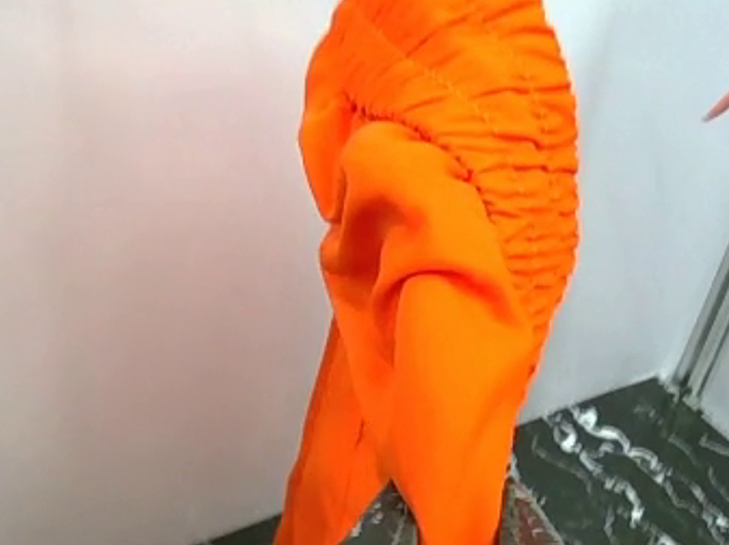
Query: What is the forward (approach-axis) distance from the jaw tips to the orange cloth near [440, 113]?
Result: approx. 5.4 centimetres
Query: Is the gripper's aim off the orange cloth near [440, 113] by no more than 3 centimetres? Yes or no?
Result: no
